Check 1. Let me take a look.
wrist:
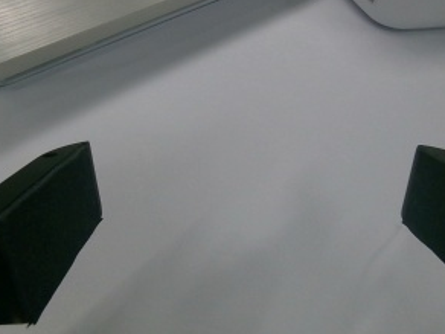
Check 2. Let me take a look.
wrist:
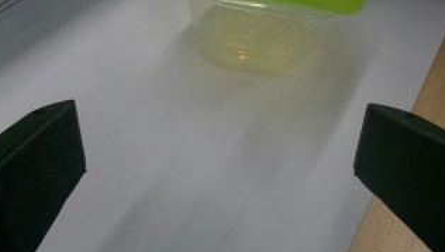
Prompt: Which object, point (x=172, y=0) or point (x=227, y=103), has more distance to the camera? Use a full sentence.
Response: Measured from the camera, the farther of point (x=172, y=0) and point (x=227, y=103) is point (x=172, y=0).

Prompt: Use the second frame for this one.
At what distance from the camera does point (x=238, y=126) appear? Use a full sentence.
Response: The range from the camera to point (x=238, y=126) is 16.1 centimeters.

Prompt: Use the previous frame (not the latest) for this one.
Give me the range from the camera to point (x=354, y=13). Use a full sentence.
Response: From the look of it, point (x=354, y=13) is 25.4 centimeters from the camera.

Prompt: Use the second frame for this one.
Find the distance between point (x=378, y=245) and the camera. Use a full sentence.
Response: Point (x=378, y=245) is at a depth of 14.3 centimeters.

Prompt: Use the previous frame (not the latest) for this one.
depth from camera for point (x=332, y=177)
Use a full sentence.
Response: Point (x=332, y=177) appears at a camera distance of 15.9 centimeters.

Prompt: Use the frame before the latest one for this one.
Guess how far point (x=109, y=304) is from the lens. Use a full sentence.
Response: Point (x=109, y=304) lies at roughly 12.0 centimeters from the camera.

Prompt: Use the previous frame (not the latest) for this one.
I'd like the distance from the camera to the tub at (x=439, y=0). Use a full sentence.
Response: From the lens, the tub at (x=439, y=0) is about 22.2 centimeters away.

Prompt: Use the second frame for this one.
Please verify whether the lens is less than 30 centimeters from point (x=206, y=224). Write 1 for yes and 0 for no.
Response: 1

